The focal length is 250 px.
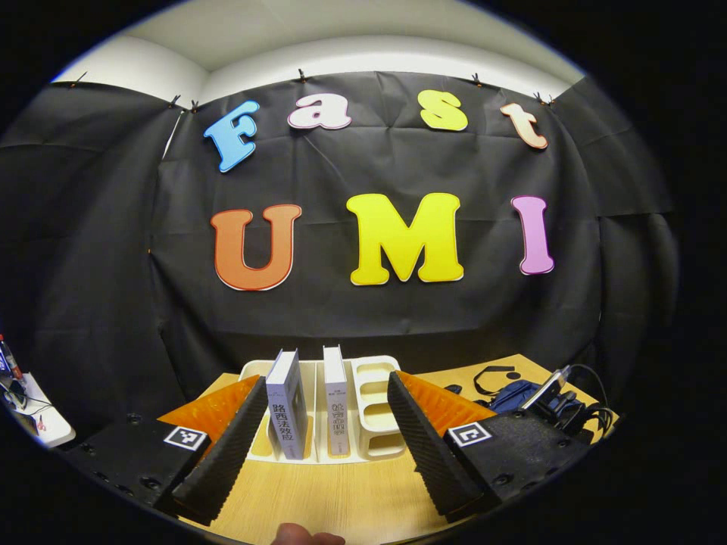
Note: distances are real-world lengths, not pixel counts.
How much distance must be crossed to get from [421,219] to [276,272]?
1.428 feet

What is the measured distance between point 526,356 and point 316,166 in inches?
41.73

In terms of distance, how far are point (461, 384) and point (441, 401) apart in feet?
2.084

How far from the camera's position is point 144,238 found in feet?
1.724

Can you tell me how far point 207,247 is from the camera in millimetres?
604

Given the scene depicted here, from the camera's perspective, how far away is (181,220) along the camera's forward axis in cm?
57.9

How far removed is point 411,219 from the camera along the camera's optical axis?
641mm

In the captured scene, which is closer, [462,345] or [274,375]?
[274,375]

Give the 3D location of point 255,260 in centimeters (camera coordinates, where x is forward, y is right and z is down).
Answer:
(62.5, -30.2, -3.9)

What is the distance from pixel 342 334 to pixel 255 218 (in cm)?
45.3

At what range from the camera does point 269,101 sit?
617mm

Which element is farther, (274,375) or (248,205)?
(248,205)

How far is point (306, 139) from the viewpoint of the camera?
627mm

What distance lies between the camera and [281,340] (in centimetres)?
63.6

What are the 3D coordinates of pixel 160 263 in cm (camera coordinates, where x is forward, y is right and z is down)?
(56.6, -64.7, -3.5)

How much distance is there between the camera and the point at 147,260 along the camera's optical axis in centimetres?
54.0
